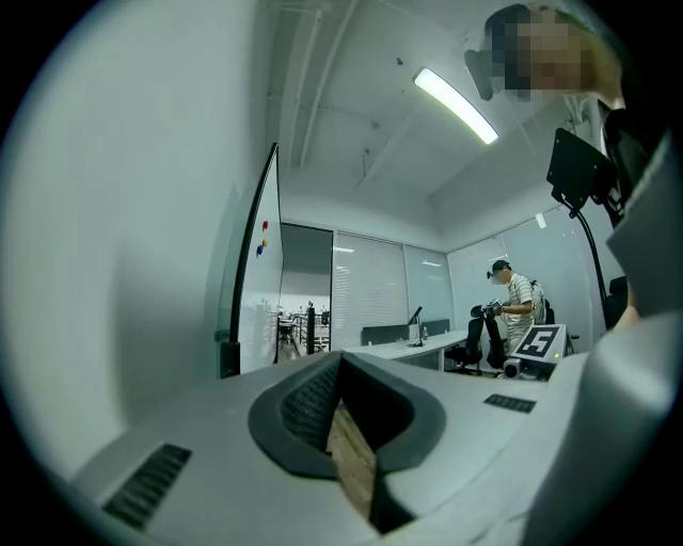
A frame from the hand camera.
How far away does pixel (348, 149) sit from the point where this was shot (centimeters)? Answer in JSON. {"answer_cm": 204.6}
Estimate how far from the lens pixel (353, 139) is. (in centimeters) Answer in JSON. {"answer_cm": 188.0}
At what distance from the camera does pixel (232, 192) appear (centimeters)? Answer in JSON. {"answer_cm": 109.7}
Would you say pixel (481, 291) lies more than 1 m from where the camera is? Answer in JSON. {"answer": true}
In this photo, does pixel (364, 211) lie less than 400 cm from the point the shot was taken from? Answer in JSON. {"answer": true}
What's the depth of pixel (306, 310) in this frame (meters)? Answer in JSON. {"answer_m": 3.422}
